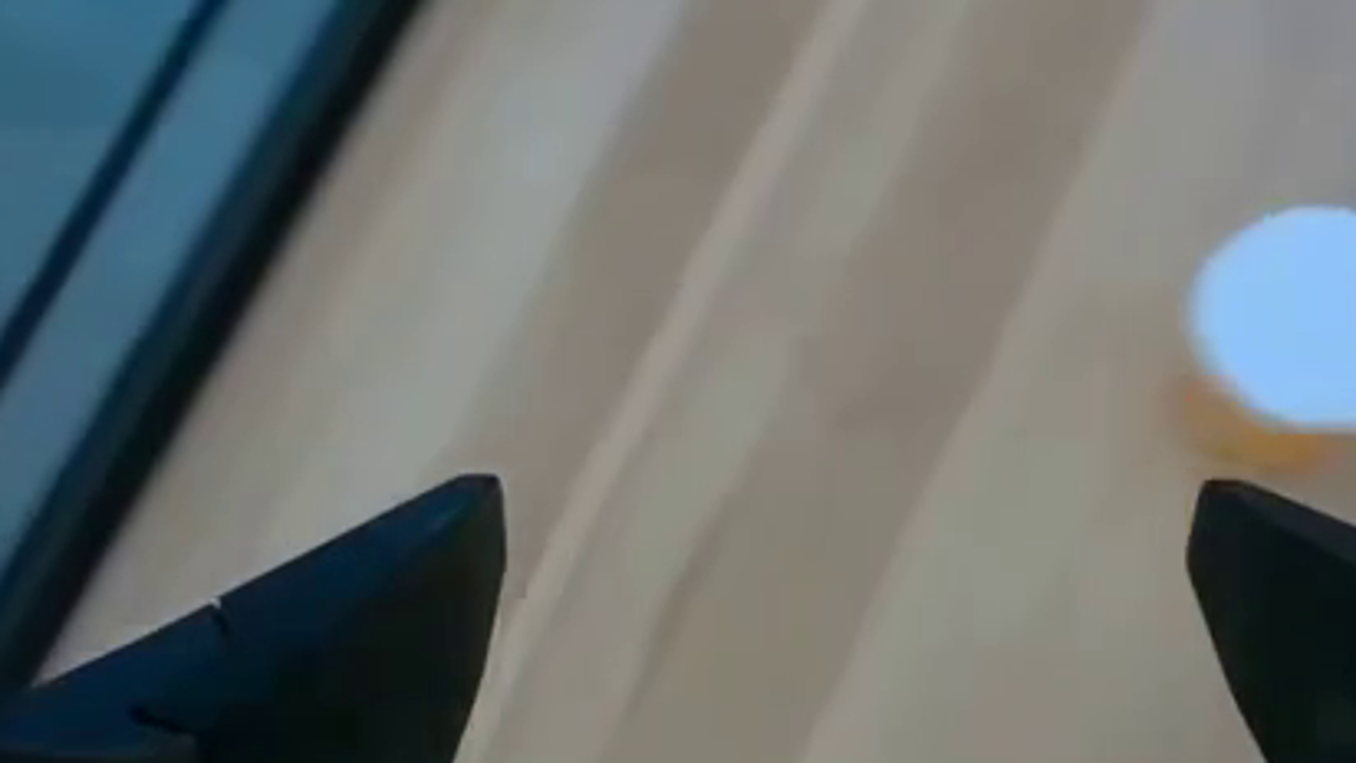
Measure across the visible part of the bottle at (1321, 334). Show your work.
True span: about 5.0 cm
Edges: (1321, 205), (1321, 455)
Span in pixels = 455 - 205 = 250 px
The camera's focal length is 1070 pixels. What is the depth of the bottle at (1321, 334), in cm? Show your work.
Depth = focal length * true span / span in pixels = 1070 * 5.0 / 250 = 21.4 cm
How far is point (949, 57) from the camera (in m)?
0.322
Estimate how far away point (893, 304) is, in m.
0.303
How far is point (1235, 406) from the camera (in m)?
0.208
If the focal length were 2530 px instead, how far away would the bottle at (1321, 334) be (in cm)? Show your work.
Depth = focal length * true span / span in pixels = 2530 * 5.0 / 250 = 50.6 cm
